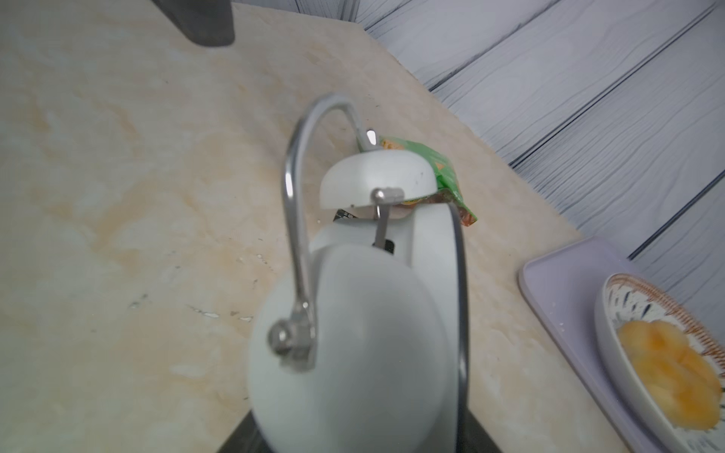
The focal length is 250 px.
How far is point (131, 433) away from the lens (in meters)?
0.120

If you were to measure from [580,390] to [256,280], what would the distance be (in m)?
0.294

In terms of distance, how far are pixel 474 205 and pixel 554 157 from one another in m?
0.221

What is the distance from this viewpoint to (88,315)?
0.136 metres

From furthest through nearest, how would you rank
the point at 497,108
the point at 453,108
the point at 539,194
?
the point at 453,108 > the point at 497,108 > the point at 539,194

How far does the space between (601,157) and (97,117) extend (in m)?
0.611

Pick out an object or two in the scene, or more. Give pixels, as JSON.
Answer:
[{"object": "alarm", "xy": [352, 333]}]

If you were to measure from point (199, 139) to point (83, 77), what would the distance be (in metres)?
0.102

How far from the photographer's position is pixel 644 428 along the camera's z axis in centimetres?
22.2

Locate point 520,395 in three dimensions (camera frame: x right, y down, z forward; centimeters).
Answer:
(13.1, 11.6, 20.5)

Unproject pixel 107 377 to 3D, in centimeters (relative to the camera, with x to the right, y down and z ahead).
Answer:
(-12.6, 6.3, 12.7)

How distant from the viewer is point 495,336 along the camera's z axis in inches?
8.96

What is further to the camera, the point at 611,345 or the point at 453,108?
the point at 453,108

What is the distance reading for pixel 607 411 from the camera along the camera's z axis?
223mm

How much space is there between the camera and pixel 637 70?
1.150 ft

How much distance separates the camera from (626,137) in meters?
0.370

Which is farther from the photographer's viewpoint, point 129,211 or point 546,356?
point 546,356

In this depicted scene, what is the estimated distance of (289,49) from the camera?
36.8cm
